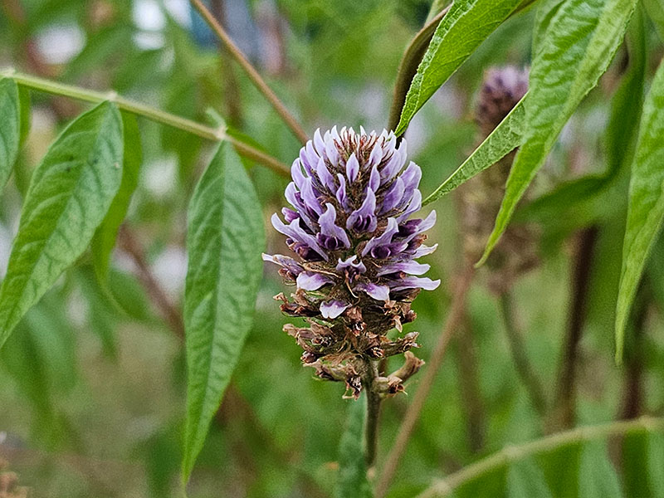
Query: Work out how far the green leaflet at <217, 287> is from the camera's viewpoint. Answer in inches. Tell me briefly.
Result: The estimated depth of the green leaflet at <217, 287> from the camera is 6.2 inches.
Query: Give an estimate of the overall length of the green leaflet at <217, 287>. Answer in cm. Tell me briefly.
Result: The object referred to as the green leaflet at <217, 287> is roughly 5.0 centimetres long.
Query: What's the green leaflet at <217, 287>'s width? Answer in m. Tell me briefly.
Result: The green leaflet at <217, 287> has a width of 0.010 metres.
